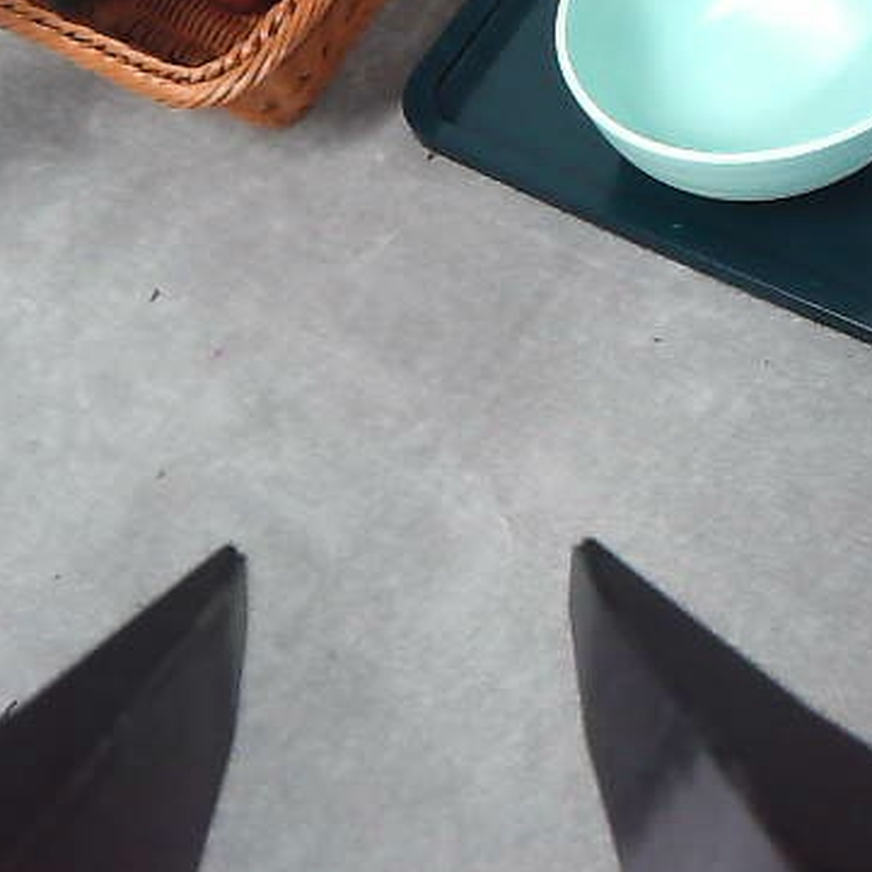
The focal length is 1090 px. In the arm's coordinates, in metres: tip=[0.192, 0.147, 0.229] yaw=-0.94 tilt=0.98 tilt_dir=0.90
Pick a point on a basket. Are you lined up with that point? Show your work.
Basket: pixel (283, 54)
Going straight down, the gripper lands at: (688, 825)
Gap right in the image ≈ -0.098 m
Gap up in the image ≈ 0.244 m
Image right, in the arm's axes = (cos(yaw), sin(yaw)) = (cos(-0.94), sin(-0.94)) = (0.590, -0.808)
Image up, in the arm's axes = (-sin(yaw), cos(yaw)) = (0.808, 0.590)
Move = gap right × image right + gap up × image up = -0.098 × (0.590, -0.808) + 0.244 × (0.808, 0.590) = (0.139, 0.223) m
Target = tip + move = (0.192, 0.147) + (0.139, 0.223) = (0.331, 0.370) m
Distance to move = √(0.139² + 0.223²) = 0.263 m
Lined up (within 0.02 m)? 0.263 ≥ 0.02, so no
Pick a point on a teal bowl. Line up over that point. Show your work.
Teal bowl: pixel (766, 18)
Going straight down, the gripper lands at: (688, 825)
Gap right in the image ≈ 0.064 m
Gap up in the image ≈ 0.253 m
Image right, in the arm's axes = (cos(yaw), sin(yaw)) = (cos(-0.94), sin(-0.94)) = (0.590, -0.808)
Image up, in the arm's axes = (-sin(yaw), cos(yaw)) = (0.808, 0.590)
Move = gap right × image right + gap up × image up = 0.064 × (0.590, -0.808) + 0.253 × (0.808, 0.590) = (0.242, 0.098) m
Target = tip + move = (0.192, 0.147) + (0.242, 0.098) = (0.434, 0.245) m
Distance to move = √(0.242² + 0.098²) = 0.261 m
Lined up before the move (within 0.02 m)? 0.261 ≥ 0.02, so no
